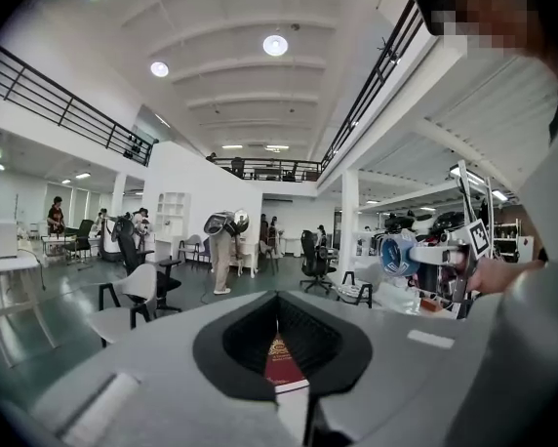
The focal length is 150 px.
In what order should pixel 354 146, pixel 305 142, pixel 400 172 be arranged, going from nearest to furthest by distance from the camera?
pixel 354 146, pixel 400 172, pixel 305 142

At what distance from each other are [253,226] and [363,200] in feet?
14.390

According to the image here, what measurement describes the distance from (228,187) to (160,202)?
2205mm

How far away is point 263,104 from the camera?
5383 millimetres

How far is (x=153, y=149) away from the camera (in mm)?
3929

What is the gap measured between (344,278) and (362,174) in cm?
278.8

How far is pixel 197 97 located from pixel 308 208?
23.332 feet

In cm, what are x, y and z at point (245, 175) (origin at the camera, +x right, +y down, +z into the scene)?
(-139.2, -200.1, 583.4)

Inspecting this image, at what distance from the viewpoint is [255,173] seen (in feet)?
18.973

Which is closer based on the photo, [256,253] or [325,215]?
[256,253]

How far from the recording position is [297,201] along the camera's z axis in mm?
5997

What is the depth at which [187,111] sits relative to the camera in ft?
17.511

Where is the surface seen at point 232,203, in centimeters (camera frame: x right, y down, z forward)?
(-126.2, -54.4, 388.5)

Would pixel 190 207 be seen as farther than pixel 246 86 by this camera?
No

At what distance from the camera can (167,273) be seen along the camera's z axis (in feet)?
4.343

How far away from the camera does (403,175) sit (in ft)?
10.272

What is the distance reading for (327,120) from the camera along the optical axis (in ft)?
15.191
